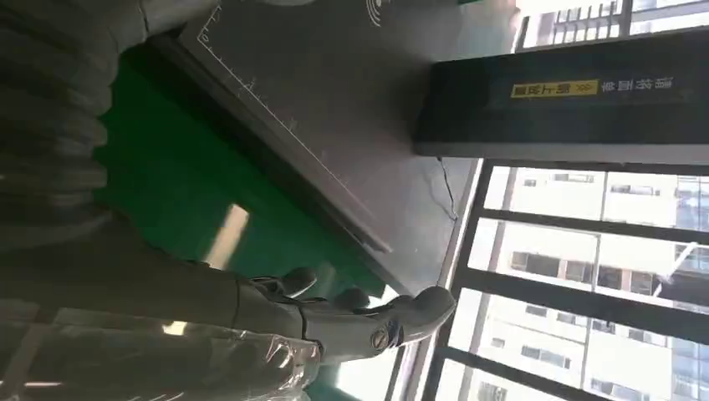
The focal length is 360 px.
range to pixel column 129, row 74 ... 9.8 inches
